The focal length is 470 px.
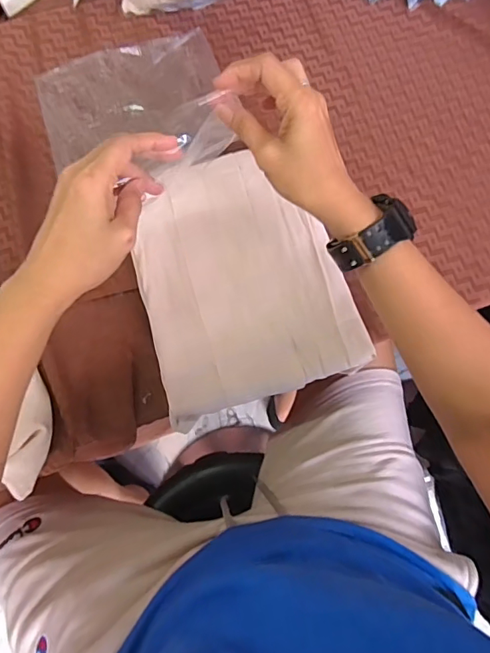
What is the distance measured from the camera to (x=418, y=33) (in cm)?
59.3

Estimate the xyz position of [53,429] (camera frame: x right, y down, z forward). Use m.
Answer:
(-0.191, 0.100, 0.478)

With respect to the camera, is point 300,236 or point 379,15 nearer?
point 300,236

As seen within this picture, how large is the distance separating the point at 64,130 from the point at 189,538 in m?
0.484

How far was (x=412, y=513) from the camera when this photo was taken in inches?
22.01

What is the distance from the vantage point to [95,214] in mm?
324

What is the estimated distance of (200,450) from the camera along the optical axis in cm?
112.3

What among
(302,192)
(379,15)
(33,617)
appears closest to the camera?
(302,192)

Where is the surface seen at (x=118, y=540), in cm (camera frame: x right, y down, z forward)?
(-13.7, 22.9, 53.3)

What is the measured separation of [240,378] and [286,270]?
0.125 metres

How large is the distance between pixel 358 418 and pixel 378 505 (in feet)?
0.320

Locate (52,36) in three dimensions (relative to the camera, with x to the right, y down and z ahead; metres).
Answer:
(-0.249, -0.376, 0.575)

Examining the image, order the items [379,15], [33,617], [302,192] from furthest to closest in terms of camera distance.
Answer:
1. [379,15]
2. [33,617]
3. [302,192]

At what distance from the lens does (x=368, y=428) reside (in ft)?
1.933

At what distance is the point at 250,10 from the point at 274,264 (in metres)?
0.367

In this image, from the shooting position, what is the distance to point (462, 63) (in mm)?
579

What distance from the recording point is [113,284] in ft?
1.692

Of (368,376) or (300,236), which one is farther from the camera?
(368,376)

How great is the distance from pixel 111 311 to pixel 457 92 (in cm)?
50.1

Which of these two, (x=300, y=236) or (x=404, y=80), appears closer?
(x=300, y=236)

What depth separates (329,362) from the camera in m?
0.490

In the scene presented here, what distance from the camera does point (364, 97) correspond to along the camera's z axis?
0.571 meters

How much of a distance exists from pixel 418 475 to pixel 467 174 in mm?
369
